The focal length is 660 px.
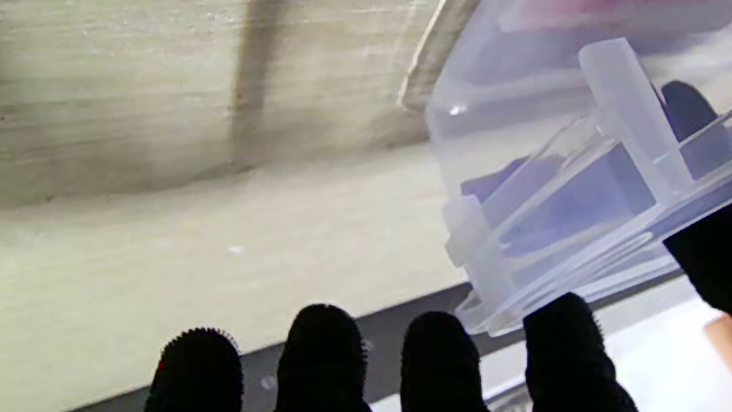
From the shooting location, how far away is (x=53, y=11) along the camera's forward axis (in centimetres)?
11.7

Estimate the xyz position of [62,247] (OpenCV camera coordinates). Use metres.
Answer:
(-0.085, 0.011, 0.211)

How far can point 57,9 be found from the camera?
11.7 centimetres

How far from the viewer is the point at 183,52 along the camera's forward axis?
0.452 feet

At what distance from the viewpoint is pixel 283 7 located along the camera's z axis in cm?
13.3

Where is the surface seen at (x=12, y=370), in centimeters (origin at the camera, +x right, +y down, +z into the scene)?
(-14.8, 6.9, 32.2)

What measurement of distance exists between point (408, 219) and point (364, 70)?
145 millimetres

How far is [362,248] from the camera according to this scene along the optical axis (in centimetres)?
32.8

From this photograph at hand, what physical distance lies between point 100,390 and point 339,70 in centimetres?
33.4

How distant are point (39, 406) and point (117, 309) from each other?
16.7 centimetres

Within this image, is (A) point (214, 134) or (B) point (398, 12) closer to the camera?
(B) point (398, 12)

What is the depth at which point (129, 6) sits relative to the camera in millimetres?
121

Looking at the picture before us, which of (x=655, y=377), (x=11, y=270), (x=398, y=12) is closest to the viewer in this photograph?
(x=398, y=12)

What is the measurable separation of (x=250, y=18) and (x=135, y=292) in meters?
0.17

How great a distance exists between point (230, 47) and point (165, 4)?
2.0cm

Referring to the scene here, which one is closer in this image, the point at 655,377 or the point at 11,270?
the point at 11,270

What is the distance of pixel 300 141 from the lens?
7.61 inches

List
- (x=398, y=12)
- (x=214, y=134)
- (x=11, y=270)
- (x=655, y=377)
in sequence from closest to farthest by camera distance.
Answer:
(x=398, y=12) < (x=214, y=134) < (x=11, y=270) < (x=655, y=377)

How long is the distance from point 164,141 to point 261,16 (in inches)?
2.00

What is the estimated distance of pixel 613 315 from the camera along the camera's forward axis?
59.1 cm

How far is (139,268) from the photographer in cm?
25.0

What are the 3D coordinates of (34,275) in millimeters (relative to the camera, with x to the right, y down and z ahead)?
(-97, 20, 224)
